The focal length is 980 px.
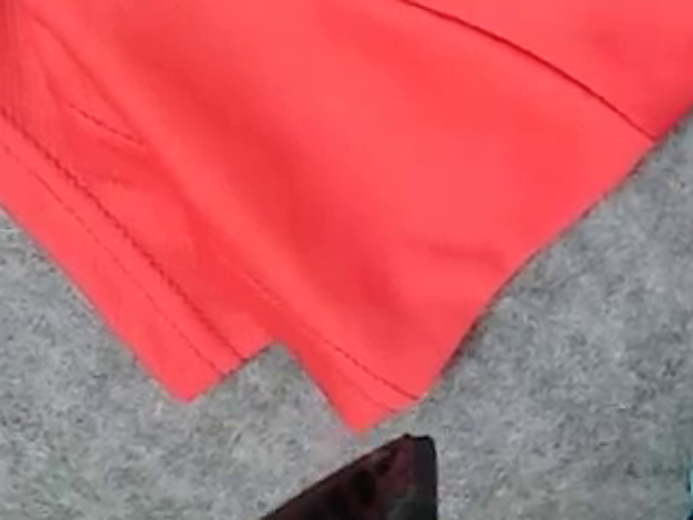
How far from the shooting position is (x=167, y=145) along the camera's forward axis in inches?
8.90

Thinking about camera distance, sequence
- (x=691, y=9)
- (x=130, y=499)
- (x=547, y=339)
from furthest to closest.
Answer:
1. (x=130, y=499)
2. (x=547, y=339)
3. (x=691, y=9)

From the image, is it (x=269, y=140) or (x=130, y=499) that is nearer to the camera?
(x=269, y=140)

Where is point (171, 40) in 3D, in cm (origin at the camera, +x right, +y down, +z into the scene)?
(-3.6, -4.6, 22.1)

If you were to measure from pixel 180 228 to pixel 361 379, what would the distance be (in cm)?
5.4

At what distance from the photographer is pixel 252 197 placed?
0.745 ft

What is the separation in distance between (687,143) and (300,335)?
0.324 feet

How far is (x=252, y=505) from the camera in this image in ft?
0.836

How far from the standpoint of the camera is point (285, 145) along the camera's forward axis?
0.734 feet

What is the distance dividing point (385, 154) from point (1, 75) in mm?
82

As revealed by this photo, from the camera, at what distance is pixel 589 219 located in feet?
0.729

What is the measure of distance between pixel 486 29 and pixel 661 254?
6.5cm

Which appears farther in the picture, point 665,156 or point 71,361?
point 71,361

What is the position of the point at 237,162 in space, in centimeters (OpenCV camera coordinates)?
(-2.4, -2.1, 22.6)

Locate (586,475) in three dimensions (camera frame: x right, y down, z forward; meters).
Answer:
(0.060, 0.055, 0.241)

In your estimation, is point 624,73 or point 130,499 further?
point 130,499

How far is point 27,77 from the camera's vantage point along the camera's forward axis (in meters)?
0.225

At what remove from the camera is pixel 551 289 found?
228mm

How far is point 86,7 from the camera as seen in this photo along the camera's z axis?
221 mm

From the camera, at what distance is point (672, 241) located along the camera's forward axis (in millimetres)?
221

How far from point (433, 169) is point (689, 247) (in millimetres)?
62

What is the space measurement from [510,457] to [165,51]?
0.124 metres

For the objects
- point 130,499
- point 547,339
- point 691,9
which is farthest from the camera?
point 130,499
